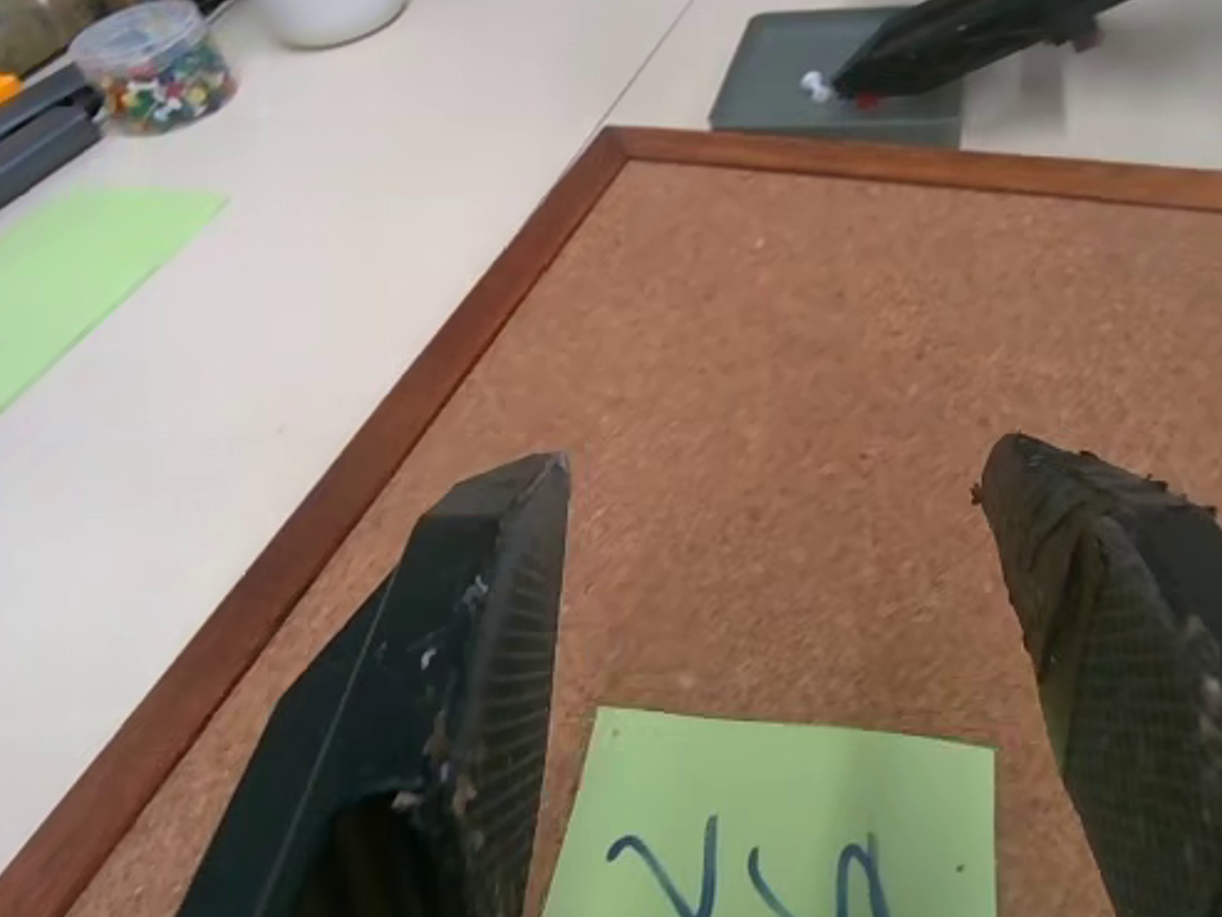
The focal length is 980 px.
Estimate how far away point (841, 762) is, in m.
0.180
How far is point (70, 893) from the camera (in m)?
0.185
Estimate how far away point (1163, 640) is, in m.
0.069
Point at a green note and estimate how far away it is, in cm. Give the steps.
Location: (769, 881)
Edges: (561, 847), (995, 847)
Apparent size = 995 - 561 = 434 px
Actual size ~ 7.6 cm
Distance = focal length * actual size / apparent size = 980 * 7.6 / 434 = 17.2 cm
